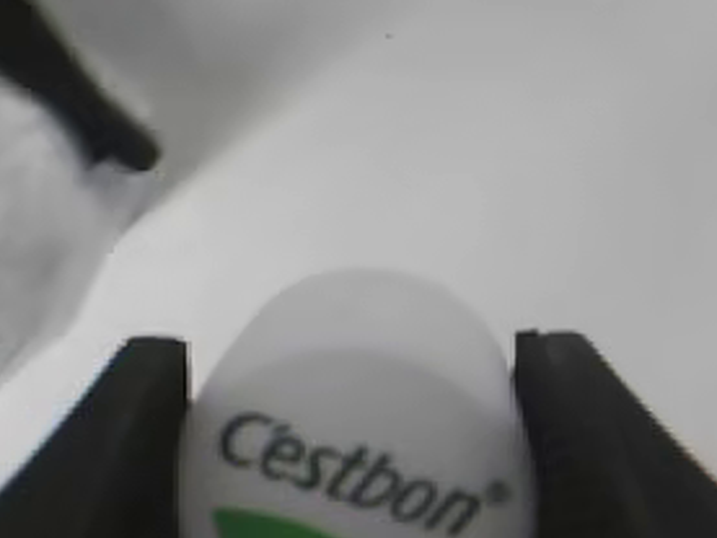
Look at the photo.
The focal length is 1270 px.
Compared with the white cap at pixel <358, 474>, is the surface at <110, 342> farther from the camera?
yes

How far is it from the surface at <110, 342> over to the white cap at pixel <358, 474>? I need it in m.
Best guess: 0.224 m.

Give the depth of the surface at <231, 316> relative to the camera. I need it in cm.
The camera is 32.1 cm from the surface at <231, 316>.

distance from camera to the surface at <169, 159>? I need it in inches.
Approximately 12.3 in.

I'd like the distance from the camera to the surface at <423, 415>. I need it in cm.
10.6 cm, roughly.

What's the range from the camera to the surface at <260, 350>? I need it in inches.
Its depth is about 4.2 in.

